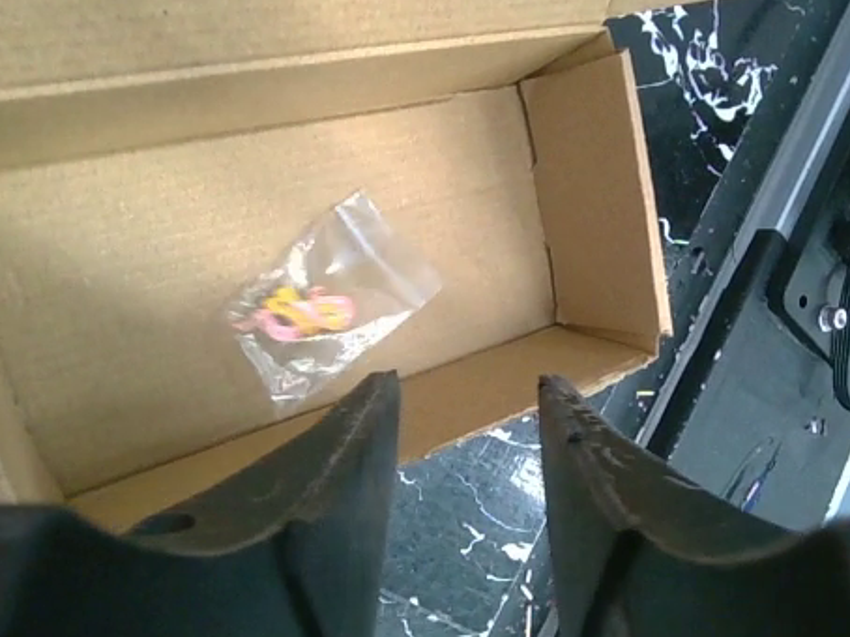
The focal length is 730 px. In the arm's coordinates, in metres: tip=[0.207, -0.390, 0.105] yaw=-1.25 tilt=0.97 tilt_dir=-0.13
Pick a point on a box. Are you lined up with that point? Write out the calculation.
Box: at (154, 45)
Where the gripper would land, going straight down: (315, 350)
Error right in the image ≈ -0.054 m
Error up in the image ≈ 0.070 m
Image right, in the arm's axes = (cos(yaw), sin(yaw)) = (cos(-1.25), sin(-1.25)) = (0.315, -0.949)
Image up, in the arm's axes = (-sin(yaw), cos(yaw)) = (0.949, 0.315)
Move = error right * image right + error up * image up = -0.054 * (0.315, -0.949) + 0.070 * (0.949, 0.315) = (0.049, 0.073) m
New position = tip + move = (0.207, -0.390) + (0.049, 0.073) = (0.256, -0.317) m
Distance to move = sqrt(0.049^2 + 0.073^2) = 0.088 m
Lined up (within 0.02 m)? 0.088 >= 0.02, so no
